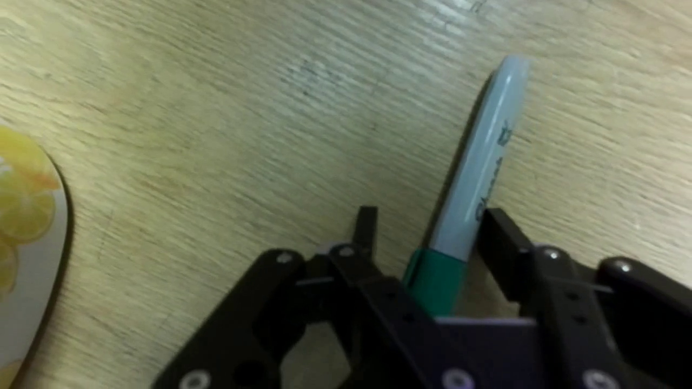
Relative to the camera, the spot at (258, 161) sits at a depth of seventeen centimetres.
The marker at (476, 173) is at a depth of sixteen centimetres.
Seen from the camera, of the spot at (67, 165) and the spot at (9, 146) the further one is the spot at (67, 165).
Between the spot at (42, 48) and the spot at (173, 369), the nearer to the camera turns out to be the spot at (173, 369).
The segment joining the spot at (42, 48) and the marker at (476, 173) has a length of nineteen centimetres.
The spot at (448, 29) sits seventeen centimetres from the camera.
The segment joining the spot at (258, 161) and the spot at (173, 369) has a length of ten centimetres.
